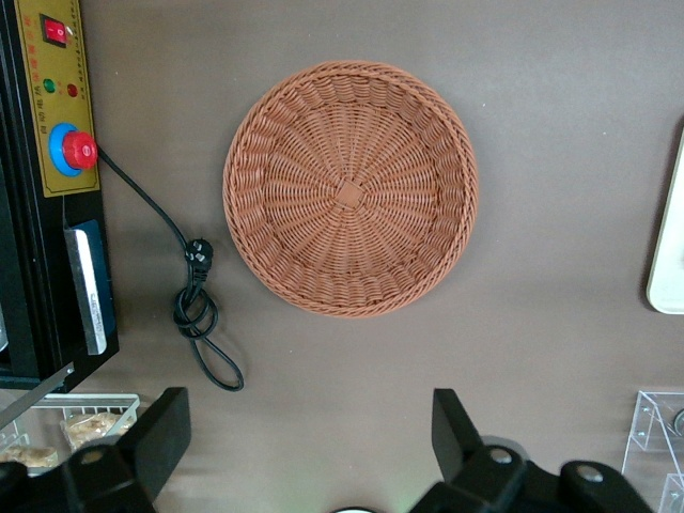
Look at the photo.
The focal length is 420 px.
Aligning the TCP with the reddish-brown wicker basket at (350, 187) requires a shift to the right.
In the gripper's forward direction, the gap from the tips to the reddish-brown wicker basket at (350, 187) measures 15in.
